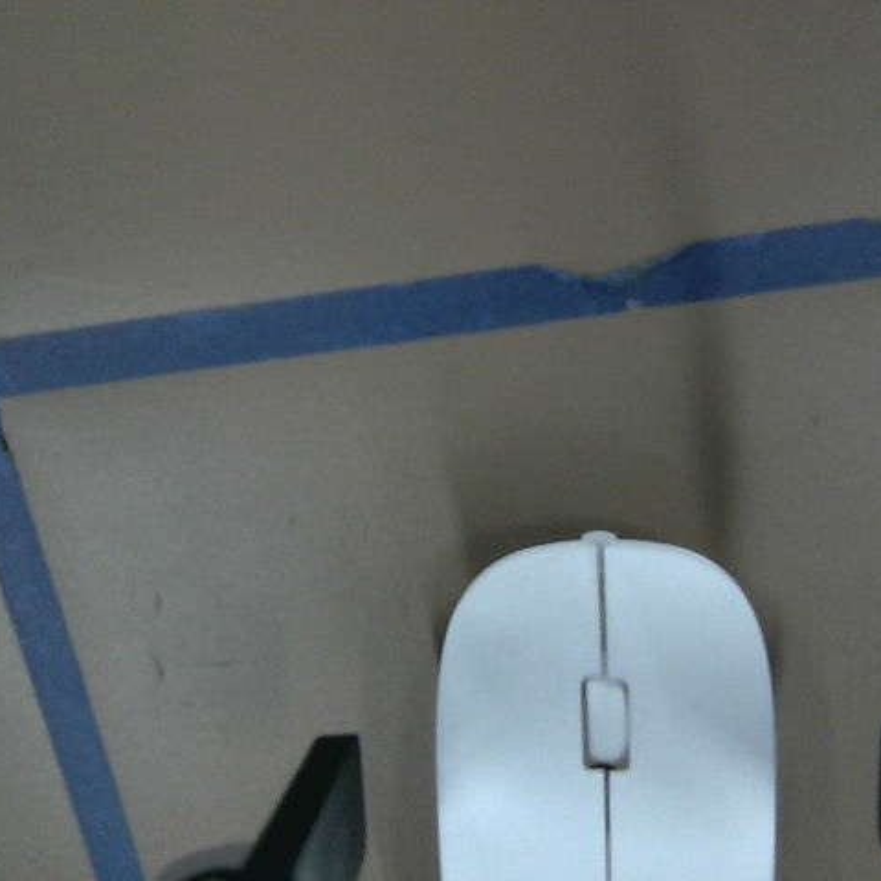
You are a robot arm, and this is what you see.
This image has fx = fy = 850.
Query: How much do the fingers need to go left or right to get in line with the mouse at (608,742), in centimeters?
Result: Left by 0.3 cm
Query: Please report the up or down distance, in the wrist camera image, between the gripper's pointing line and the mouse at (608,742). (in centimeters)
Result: Up by 1.1 cm
